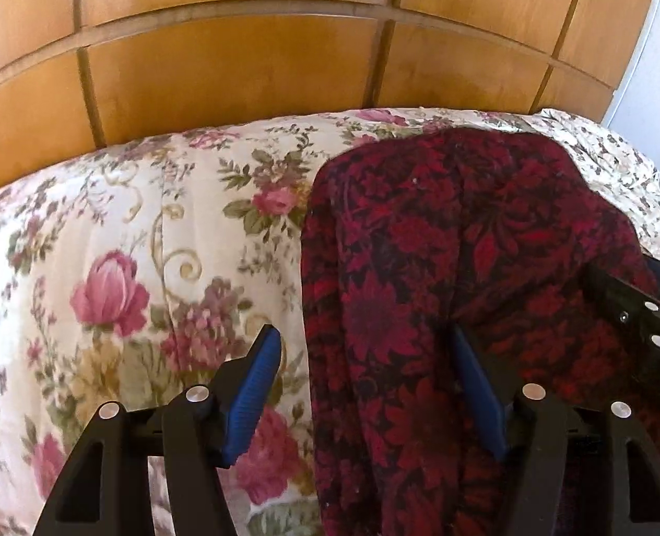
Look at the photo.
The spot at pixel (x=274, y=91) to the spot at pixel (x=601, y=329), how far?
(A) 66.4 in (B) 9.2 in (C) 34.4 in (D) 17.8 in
(D)

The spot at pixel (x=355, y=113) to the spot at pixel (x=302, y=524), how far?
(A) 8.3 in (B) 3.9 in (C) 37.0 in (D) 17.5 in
(D)

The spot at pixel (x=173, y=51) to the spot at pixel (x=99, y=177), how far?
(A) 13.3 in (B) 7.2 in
(B)

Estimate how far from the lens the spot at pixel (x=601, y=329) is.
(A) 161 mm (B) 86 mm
(B)

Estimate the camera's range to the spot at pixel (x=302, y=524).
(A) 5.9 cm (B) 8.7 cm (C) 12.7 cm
(C)

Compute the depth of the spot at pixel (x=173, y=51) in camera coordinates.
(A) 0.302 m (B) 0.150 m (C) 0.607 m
(A)

